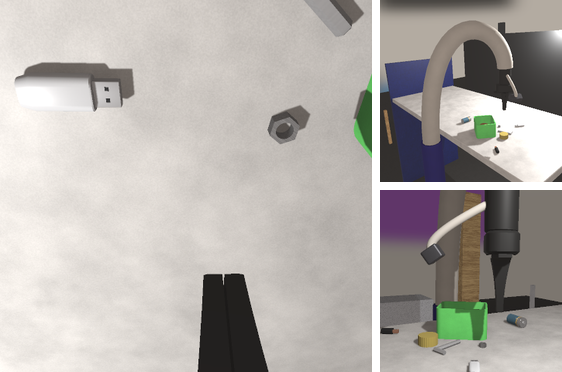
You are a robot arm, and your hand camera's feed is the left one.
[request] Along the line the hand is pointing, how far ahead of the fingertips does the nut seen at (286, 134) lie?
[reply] ~2.9 in.
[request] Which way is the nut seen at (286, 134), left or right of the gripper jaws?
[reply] Right.
